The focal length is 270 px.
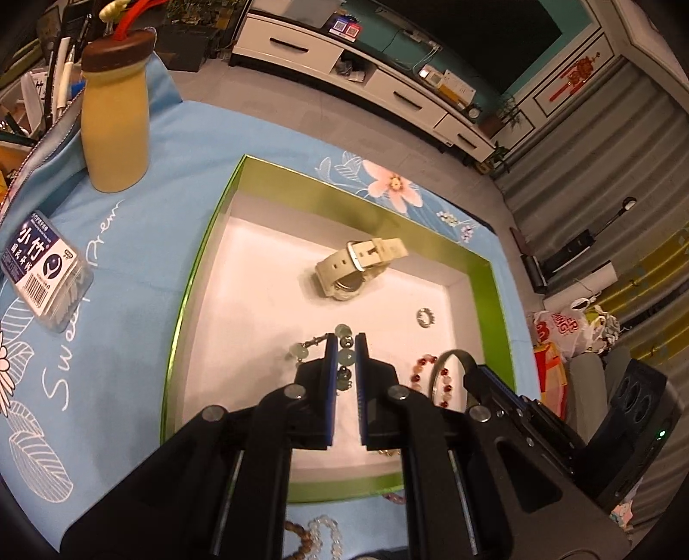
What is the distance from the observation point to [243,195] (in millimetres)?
194

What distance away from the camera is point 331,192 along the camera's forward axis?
195mm

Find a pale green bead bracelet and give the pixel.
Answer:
(297, 351)

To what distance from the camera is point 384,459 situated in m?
0.182

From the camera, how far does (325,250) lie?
0.252 metres

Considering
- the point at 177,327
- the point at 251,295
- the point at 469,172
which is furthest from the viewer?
the point at 469,172

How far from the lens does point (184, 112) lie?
23.7 centimetres

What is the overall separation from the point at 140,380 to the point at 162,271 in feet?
0.276

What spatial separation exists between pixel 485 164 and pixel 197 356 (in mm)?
2614

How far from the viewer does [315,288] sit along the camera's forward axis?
9.03 inches

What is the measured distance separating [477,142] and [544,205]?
2.823 ft

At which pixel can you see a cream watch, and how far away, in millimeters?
[353,267], 191 millimeters

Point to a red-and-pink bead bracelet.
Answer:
(424,366)

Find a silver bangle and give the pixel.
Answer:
(448, 358)

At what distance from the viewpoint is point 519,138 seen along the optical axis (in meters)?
1.871

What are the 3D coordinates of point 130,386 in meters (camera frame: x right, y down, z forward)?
(-0.144, 0.076, 0.122)

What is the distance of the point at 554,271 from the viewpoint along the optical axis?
5.345ft

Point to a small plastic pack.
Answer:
[43, 276]

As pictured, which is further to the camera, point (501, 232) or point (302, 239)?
point (501, 232)

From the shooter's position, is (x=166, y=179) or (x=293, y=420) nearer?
(x=293, y=420)

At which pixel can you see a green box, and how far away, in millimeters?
[194,276], 113 millimeters

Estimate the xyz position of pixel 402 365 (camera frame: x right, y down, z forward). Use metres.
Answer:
(0.055, 0.087, 0.237)

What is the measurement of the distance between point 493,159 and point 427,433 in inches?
105.62
